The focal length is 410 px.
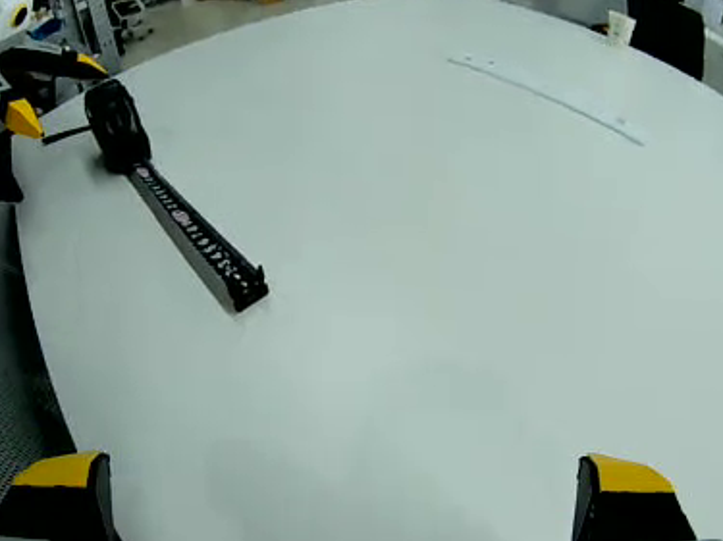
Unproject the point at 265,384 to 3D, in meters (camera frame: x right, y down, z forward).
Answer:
(-0.050, 0.060, 0.205)

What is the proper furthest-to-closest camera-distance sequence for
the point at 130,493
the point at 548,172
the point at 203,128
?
the point at 203,128
the point at 548,172
the point at 130,493

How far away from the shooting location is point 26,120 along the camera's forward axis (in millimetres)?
243

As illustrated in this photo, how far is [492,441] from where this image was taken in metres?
0.18

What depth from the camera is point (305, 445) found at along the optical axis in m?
0.18

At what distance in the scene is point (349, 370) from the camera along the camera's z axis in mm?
210

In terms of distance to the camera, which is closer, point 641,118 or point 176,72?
point 641,118

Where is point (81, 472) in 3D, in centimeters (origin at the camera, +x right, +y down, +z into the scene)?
(-7.4, 5.5, 8.0)

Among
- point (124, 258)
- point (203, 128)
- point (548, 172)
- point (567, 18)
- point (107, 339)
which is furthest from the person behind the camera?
point (567, 18)

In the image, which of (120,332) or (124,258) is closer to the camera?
(120,332)

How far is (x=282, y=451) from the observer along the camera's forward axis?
182mm

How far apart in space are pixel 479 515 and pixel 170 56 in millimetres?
791

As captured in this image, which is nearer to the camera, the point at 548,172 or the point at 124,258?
the point at 124,258

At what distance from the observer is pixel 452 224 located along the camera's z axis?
0.912 feet

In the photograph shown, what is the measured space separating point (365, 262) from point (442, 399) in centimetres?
9.9

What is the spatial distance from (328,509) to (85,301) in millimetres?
210

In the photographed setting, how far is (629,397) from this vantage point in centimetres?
19.0

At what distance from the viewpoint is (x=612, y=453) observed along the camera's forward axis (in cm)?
17.1

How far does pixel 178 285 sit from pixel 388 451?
165 mm

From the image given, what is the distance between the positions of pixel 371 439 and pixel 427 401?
35 mm

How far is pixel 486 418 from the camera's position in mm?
191

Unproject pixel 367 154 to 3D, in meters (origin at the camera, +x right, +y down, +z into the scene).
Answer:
(0.005, -0.096, 0.332)

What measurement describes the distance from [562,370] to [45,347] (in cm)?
32.5
